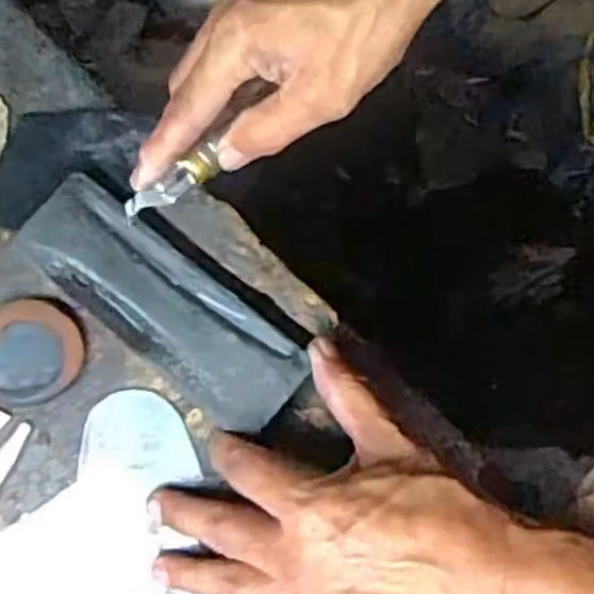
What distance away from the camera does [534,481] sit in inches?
47.82

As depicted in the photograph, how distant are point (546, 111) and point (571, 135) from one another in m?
0.053

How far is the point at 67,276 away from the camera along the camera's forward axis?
0.406 m

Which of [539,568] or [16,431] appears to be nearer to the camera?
[539,568]

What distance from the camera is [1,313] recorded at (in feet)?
1.341

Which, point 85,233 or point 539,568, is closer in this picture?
point 539,568

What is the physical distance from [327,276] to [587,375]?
0.394 meters

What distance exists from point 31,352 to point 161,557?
11.3 centimetres

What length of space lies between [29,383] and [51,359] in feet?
0.051

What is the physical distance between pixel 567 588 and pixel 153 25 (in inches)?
24.27

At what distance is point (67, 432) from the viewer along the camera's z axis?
408 mm

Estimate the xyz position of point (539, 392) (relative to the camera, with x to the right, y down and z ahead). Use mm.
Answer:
(341, 132, 1237)

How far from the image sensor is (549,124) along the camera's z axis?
1.308 metres

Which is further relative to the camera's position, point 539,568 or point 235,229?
point 235,229

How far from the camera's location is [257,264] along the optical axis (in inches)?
16.33

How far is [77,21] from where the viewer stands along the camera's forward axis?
28.16 inches

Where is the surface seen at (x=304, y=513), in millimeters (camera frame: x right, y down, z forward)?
(2, 82, 330)

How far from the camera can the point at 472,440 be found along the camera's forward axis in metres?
1.227

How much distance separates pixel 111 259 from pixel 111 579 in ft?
0.491

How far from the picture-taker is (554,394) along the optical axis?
1.237 m

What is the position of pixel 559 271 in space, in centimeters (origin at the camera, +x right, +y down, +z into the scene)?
(37.4, -3.9, 123.6)
